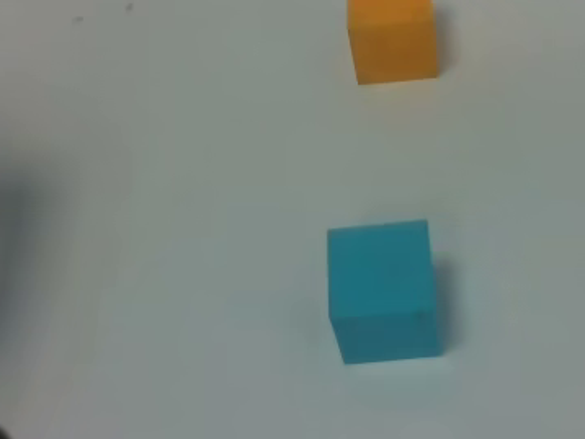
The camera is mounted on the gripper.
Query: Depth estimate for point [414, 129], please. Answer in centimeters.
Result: 46.8 cm or so.
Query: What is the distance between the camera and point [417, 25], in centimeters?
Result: 45.7 cm.
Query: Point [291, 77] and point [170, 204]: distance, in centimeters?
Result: Looks like 9.5 cm.
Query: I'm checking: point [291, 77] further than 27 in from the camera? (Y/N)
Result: N.
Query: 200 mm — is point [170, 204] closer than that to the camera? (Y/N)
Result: N.
